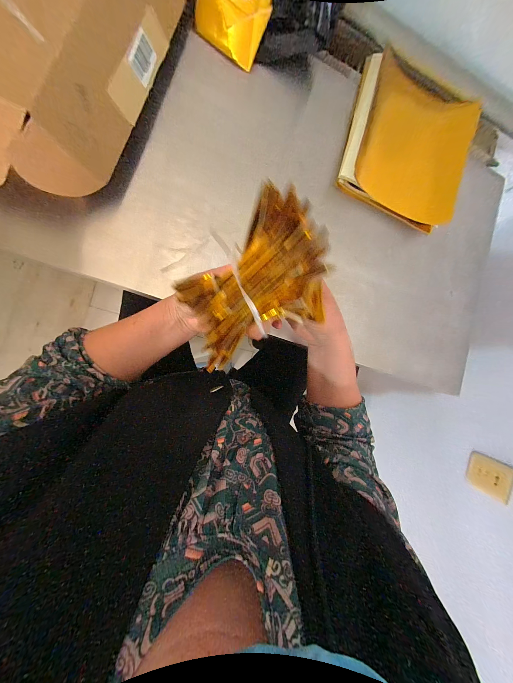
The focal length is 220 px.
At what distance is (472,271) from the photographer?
1.423 ft

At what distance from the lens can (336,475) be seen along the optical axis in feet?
0.874

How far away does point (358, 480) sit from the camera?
0.257m

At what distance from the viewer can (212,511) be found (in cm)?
16.8

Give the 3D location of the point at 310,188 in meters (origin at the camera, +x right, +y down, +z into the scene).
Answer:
(0.100, -0.282, 0.406)

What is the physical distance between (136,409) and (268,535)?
22.6 centimetres

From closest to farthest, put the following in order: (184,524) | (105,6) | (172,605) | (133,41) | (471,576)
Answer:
(172,605) → (184,524) → (105,6) → (133,41) → (471,576)

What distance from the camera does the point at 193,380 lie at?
366 mm

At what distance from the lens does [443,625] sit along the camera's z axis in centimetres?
17.7

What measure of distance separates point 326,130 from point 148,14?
0.296 metres

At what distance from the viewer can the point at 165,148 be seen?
1.109 ft

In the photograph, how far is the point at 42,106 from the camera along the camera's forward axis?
222 millimetres

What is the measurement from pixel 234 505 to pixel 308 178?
505 millimetres

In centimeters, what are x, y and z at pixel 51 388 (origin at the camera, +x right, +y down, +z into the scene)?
(-21.3, 4.9, 22.9)

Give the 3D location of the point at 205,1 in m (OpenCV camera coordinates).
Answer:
(-0.076, -0.503, 0.325)

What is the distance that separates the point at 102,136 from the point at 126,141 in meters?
0.034

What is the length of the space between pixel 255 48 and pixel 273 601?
0.659m

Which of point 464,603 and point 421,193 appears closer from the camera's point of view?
point 421,193

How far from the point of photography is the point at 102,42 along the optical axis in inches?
9.94

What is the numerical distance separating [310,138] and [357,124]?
8.0 centimetres

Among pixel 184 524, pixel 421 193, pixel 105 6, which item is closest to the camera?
pixel 184 524

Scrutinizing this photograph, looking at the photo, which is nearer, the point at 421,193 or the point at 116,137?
the point at 116,137
